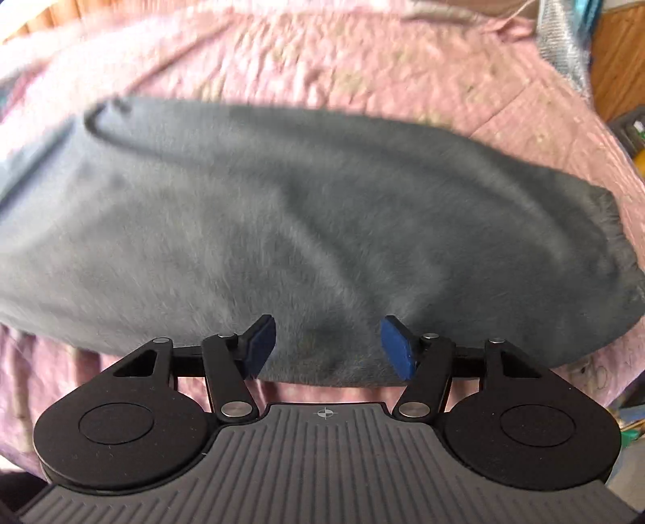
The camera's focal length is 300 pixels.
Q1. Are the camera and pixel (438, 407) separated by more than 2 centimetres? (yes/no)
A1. Yes

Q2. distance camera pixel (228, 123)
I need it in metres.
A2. Roughly 0.263 metres from the viewpoint.

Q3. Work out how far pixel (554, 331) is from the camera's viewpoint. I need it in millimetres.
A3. Pixel (554, 331) sits about 183 millimetres away.

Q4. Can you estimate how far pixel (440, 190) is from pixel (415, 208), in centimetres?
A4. I get 3.1 centimetres.

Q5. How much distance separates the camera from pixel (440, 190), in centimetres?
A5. It's roughly 22.5 centimetres from the lens.

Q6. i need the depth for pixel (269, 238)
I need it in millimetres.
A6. Pixel (269, 238) sits about 209 millimetres away.

